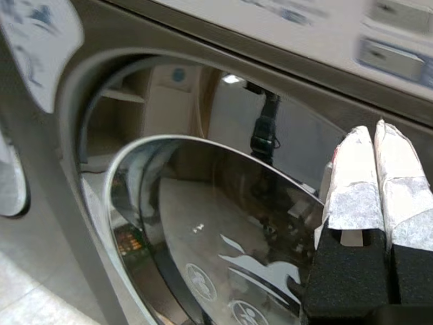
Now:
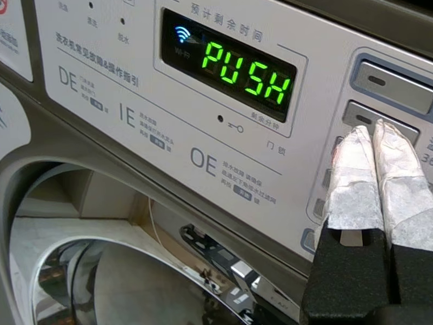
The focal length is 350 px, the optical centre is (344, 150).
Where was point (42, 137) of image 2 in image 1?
[93, 32]
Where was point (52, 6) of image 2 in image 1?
out of view
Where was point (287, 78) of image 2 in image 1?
out of view
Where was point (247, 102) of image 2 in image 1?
out of view
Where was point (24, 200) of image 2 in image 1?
[86, 122]
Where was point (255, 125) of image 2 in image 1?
out of view
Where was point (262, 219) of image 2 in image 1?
[316, 42]
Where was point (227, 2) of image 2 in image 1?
out of view
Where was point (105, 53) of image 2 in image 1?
out of view
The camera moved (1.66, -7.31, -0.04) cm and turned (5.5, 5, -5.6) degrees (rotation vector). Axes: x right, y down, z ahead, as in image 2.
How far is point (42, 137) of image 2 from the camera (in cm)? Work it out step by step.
Match in image 1: (93, 32)
Lens distortion: small
Without the rotation = (93, 32) rotated by (-5.5, -5, 5.6) degrees = (65, 36)
Disparity in y = 36 − 137 = -101 px
Pixels from centre = 36 − 150 = -114 px
Depth = (focal length × move down − pixels from centre × move ahead) / disparity = (350 × (-7.31) − (-114) × (-0.04)) / (-101) = (-2558.5 − 4.56) / (-101) = -2563.06 / (-101) = 25.4 cm
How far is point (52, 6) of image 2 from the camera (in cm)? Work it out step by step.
Match in image 1: out of view, so can't triangulate
Estimated depth ≈ 18.9 cm
